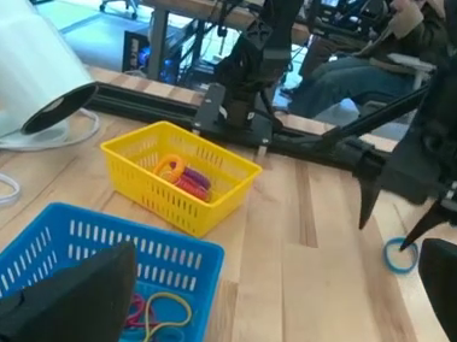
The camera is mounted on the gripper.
Which side of the frame should the arm head for if it wants to avoid the yellow bin at pixel x=147, y=195: left or right?
(A) right (B) left
A
What sign is the yellow bin at pixel x=147, y=195's horizontal offset from centre if rightward counts as positive, positive or negative?
(A) positive (B) negative
B
